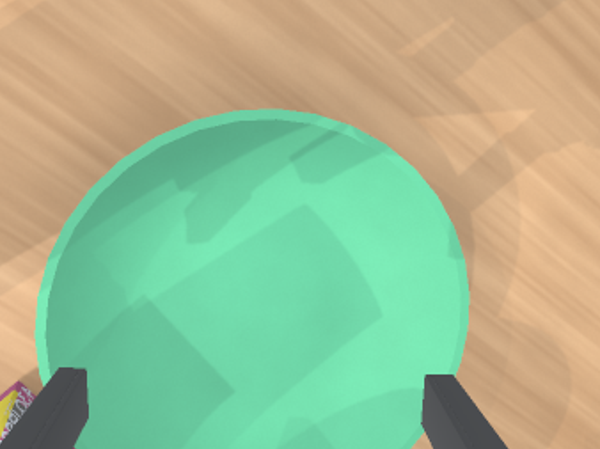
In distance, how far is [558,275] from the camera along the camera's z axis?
24.3 centimetres

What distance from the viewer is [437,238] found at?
0.659 feet

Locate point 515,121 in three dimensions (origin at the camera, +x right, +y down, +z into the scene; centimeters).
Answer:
(7.5, -3.6, 22.4)

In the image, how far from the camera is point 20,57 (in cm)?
17.9

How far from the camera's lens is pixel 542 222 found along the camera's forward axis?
0.236 metres

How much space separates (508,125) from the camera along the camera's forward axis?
0.734 feet

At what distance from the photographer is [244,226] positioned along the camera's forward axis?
20.4 cm

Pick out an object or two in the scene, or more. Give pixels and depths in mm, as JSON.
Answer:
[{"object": "bowl", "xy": [254, 315], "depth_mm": 211}]

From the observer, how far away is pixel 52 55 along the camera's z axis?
181mm

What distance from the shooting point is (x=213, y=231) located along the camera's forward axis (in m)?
0.201

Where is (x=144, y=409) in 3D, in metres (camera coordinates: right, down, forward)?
(-0.053, 0.062, 0.203)
